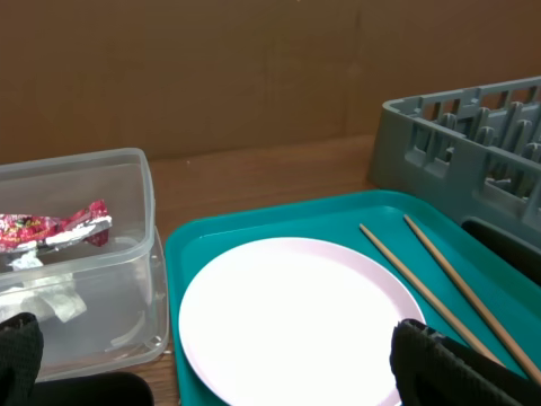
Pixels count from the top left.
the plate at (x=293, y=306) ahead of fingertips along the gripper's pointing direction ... 17.1 cm
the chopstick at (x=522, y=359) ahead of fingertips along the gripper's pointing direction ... 11.2 cm
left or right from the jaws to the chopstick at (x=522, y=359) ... right
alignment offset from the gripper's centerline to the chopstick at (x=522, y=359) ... 21.5 cm to the right; 13.9 cm down
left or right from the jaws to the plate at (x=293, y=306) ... right
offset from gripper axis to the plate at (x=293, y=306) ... 6.4 cm to the right; 14.3 cm down
